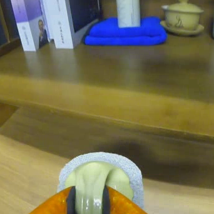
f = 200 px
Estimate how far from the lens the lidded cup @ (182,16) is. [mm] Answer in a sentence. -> From where the picture was taken, the lidded cup @ (182,16) is about 325 millimeters away.
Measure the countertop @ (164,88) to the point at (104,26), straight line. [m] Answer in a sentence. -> Taking depth into account, the countertop @ (164,88) and the point at (104,26) are 0.21 meters apart.
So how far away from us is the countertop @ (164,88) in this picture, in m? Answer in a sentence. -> The distance from the camera to the countertop @ (164,88) is 0.22 meters.
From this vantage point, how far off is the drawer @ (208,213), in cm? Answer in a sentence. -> Looking through the camera, the drawer @ (208,213) is about 19 centimeters away.
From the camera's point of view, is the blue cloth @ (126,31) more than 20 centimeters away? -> Yes
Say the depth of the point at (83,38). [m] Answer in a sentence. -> In camera coordinates, the point at (83,38) has a depth of 0.36 meters.
